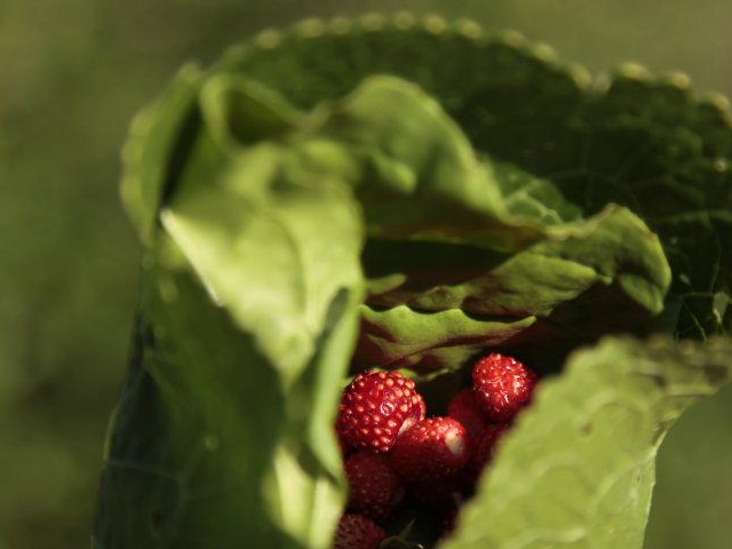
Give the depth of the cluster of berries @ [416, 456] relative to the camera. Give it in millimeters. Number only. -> 231
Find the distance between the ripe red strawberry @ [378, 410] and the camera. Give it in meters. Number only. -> 0.231
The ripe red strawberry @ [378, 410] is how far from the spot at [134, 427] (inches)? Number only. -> 1.3
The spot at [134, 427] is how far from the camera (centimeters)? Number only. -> 21.4
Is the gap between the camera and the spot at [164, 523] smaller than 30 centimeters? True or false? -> True
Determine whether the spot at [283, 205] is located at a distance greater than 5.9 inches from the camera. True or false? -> True
